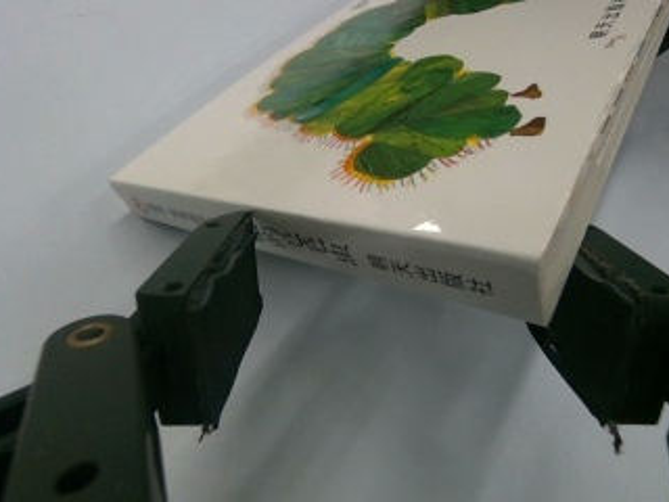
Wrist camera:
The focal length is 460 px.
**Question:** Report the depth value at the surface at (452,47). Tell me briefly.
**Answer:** The distance between the lens and the surface at (452,47) is 136 millimetres.

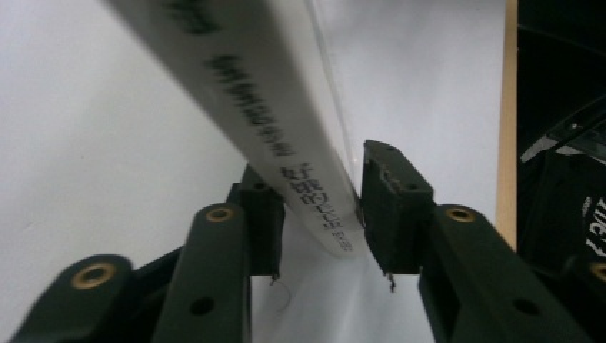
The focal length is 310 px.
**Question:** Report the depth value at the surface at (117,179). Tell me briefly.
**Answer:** The distance between the lens and the surface at (117,179) is 125 millimetres.

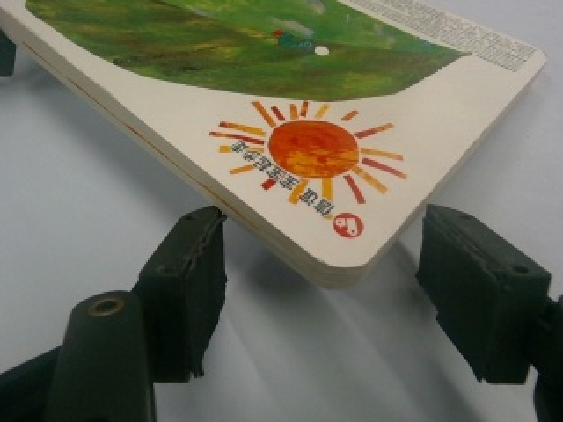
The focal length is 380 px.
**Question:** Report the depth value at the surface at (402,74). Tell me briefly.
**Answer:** The distance between the lens and the surface at (402,74) is 116 millimetres.

